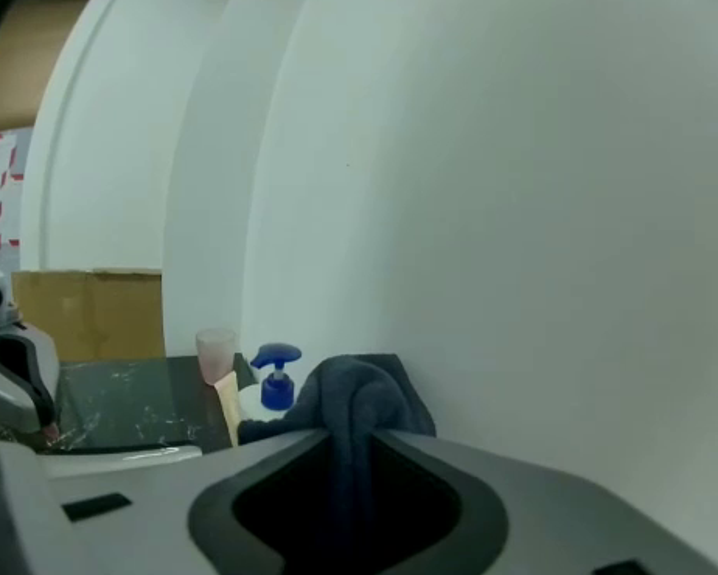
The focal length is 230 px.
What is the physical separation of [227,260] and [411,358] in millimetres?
549

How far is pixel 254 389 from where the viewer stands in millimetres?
217

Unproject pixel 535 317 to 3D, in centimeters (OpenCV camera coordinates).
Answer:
(7.9, 1.2, 9.1)

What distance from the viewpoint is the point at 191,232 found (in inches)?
18.99

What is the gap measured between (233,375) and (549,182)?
514 millimetres

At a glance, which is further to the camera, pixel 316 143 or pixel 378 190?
pixel 316 143

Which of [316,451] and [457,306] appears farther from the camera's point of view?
[457,306]

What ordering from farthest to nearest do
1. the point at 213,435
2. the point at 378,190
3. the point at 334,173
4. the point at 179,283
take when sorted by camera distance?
the point at 179,283 > the point at 213,435 > the point at 334,173 > the point at 378,190

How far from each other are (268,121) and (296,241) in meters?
0.426

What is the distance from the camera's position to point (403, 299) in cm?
15.7

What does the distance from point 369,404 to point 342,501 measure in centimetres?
5.0

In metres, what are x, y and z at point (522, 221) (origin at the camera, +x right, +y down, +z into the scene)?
(0.077, -0.033, 0.099)

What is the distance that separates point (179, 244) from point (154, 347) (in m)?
0.520

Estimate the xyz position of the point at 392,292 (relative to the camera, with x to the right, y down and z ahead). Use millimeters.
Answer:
(24, 4, 165)

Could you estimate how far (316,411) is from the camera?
0.106 meters

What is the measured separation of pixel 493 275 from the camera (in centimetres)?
11.0

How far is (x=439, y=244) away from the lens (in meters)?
0.137

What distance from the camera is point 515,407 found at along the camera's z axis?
0.301ft

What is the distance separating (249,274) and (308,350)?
343 millimetres

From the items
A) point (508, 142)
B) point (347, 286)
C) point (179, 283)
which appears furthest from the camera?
point (179, 283)

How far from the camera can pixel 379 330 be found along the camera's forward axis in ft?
0.567

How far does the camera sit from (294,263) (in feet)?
1.019

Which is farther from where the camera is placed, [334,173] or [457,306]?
[334,173]
